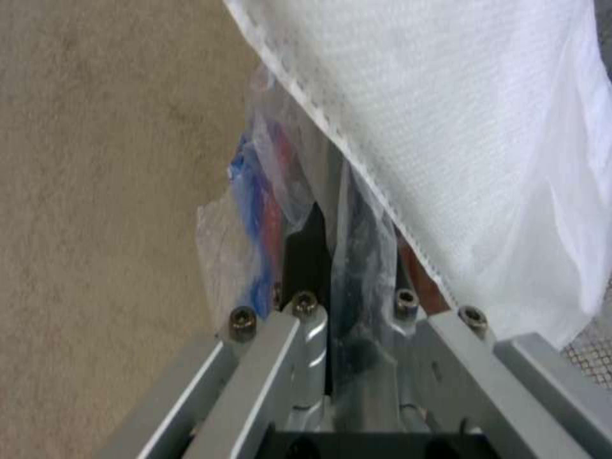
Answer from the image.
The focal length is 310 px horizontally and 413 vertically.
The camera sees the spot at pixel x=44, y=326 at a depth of 38.4 centimeters.
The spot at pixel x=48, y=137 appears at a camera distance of 39.0 centimeters.
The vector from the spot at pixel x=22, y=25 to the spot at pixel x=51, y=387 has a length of 34.5 centimeters.
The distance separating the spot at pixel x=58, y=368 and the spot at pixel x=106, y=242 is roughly 12.9 centimeters.
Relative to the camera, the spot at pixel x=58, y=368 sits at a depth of 38.4 centimeters.
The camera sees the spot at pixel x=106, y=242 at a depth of 40.2 centimeters.
